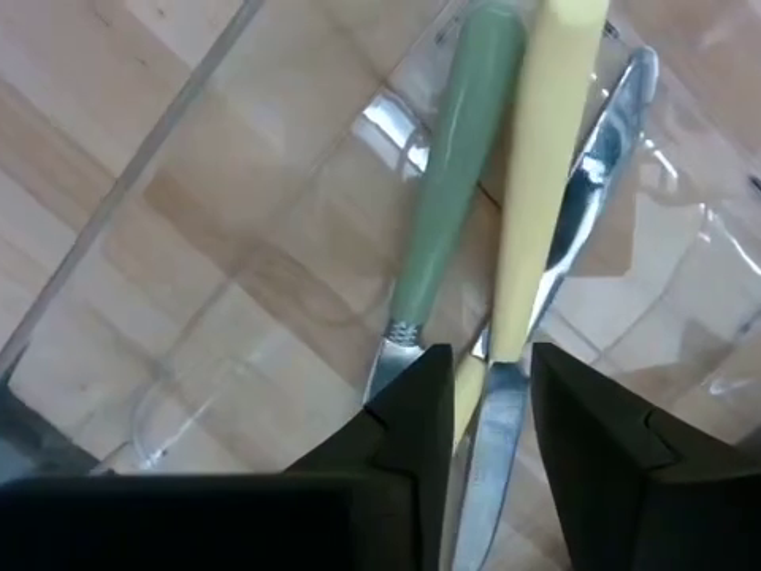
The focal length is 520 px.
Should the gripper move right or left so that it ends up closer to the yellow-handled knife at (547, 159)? Right
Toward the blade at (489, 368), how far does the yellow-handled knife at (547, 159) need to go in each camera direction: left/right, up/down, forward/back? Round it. Left by 1 centimetre, down by 6 centimetres, forward by 3 centimetres
